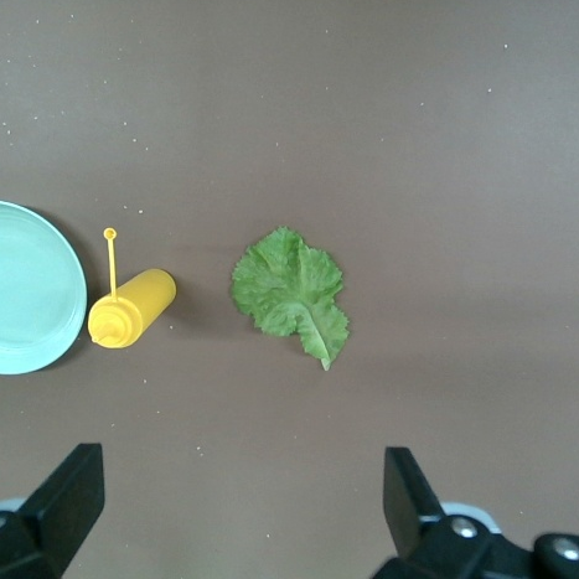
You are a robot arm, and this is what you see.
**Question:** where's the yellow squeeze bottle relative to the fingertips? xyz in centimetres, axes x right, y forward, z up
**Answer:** -12.1, 24.7, 3.6

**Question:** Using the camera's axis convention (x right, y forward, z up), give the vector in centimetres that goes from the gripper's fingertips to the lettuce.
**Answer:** 1.8, 37.8, 6.1

